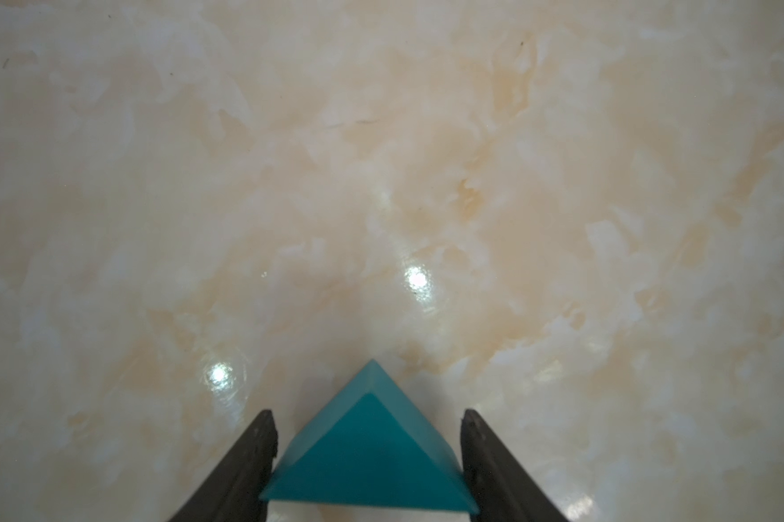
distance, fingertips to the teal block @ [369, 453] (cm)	2
